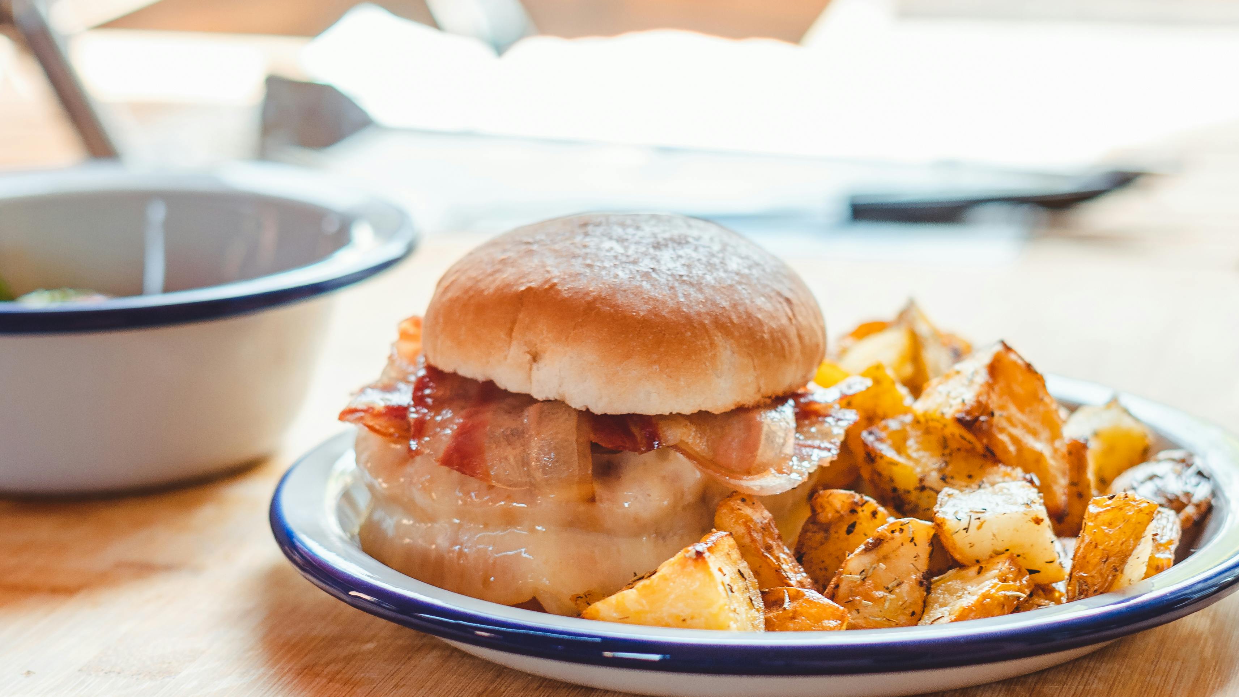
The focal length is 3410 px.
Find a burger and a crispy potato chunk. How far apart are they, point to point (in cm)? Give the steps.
Burger: pixel (591, 409), depth ≈ 80.5 cm
Crispy potato chunk: pixel (1007, 417), depth ≈ 85.8 cm
Difference in the image plane ≈ 10.3 cm
Depth difference = 85.8 − 80.5 = 5.3 cm
Total distance = √(difference in the image plane² + depth difference²) = √(10.3² + 5.3²) = 11.6 cm
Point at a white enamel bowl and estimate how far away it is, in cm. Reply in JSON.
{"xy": [792, 656], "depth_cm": 75.5}
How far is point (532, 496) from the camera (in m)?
0.81
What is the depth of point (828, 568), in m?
0.82
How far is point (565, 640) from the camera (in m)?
0.76
